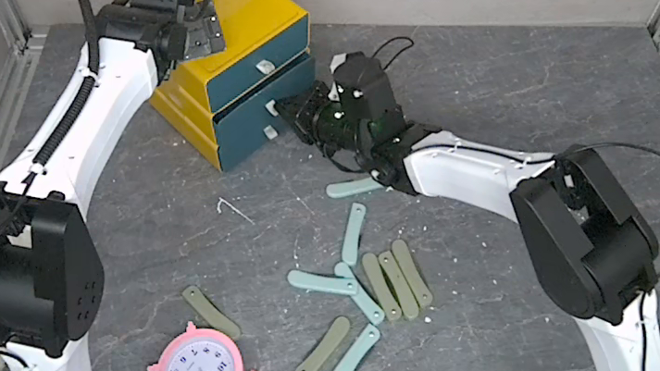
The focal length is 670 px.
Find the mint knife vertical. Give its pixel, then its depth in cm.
(352, 239), 96.3 cm
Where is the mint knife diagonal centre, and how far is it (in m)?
(367, 308), 0.897 m
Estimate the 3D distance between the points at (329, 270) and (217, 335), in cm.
17.8
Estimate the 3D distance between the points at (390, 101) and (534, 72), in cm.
47.9
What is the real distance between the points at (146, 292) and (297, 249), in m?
0.215
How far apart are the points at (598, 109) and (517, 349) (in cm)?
44.8
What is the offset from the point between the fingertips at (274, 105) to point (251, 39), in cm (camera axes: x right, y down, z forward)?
-2.8, -9.2, -7.2
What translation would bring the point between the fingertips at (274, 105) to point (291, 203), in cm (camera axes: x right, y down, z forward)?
2.4, 14.6, 2.5
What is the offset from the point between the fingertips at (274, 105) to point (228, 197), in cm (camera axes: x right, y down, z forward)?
-7.1, 13.8, 3.0
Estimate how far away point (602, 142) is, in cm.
107.9
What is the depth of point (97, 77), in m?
0.585
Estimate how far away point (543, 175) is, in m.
0.609
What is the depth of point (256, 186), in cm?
102.4
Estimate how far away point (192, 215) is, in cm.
99.8
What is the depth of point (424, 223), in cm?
98.3
